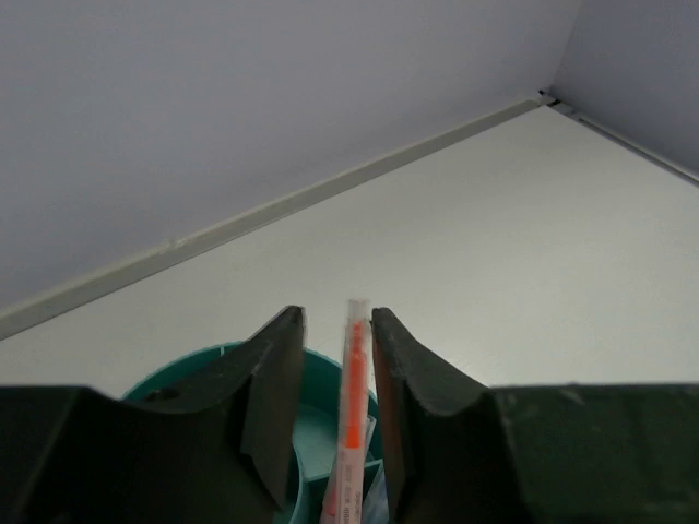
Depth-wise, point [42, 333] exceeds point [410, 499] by 26.8 centimeters.
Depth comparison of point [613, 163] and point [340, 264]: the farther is point [613, 163].
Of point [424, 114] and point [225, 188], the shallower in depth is point [225, 188].
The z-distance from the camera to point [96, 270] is 38.7 centimeters.
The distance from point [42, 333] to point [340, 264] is 24.4 centimeters.
